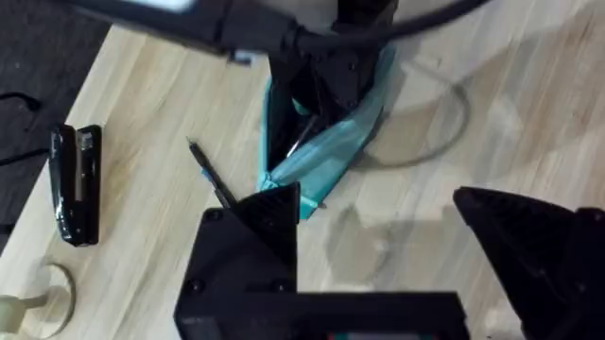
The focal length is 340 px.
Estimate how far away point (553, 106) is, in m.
0.352
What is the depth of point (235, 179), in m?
0.450
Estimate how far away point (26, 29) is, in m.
2.021
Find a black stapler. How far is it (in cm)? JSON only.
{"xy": [74, 161], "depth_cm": 49.7}
